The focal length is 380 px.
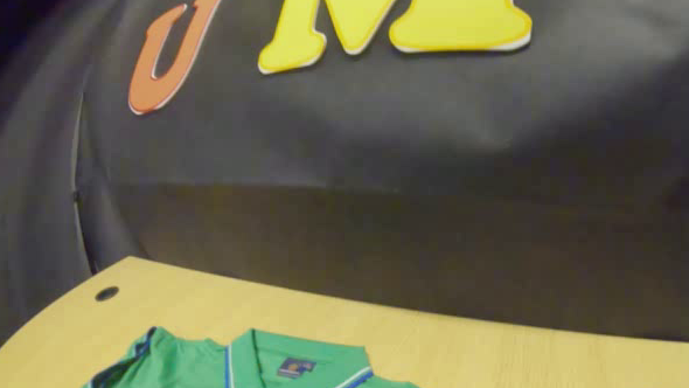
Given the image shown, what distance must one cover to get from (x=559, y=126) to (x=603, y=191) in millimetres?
81

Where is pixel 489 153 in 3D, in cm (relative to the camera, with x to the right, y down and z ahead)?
(13.2, -4.6, 33.2)

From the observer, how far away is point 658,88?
9.33 inches

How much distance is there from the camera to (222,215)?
1.784 feet

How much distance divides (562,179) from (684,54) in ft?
0.63

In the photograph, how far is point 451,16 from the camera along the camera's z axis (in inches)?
13.23

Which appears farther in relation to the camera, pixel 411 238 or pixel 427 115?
pixel 411 238

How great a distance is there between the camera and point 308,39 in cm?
43.1

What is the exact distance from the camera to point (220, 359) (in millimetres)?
366

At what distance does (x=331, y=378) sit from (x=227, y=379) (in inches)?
4.55

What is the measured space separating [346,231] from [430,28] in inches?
10.70

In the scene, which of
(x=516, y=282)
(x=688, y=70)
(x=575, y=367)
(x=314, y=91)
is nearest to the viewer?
(x=688, y=70)

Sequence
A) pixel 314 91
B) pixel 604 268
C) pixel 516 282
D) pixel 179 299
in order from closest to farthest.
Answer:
pixel 604 268 < pixel 516 282 < pixel 314 91 < pixel 179 299

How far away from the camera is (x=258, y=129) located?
0.48 m

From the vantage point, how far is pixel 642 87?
245mm

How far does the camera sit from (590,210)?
296 millimetres

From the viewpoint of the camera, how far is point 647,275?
11.02 inches

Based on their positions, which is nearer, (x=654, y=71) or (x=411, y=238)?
(x=654, y=71)

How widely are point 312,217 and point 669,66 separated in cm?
42.3

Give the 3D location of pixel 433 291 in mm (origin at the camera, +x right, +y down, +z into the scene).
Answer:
(103, 129, 413)

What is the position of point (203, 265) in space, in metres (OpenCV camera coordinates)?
(-0.254, 0.117, 0.615)

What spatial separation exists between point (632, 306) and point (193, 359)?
50.5 centimetres

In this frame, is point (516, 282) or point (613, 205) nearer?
point (613, 205)
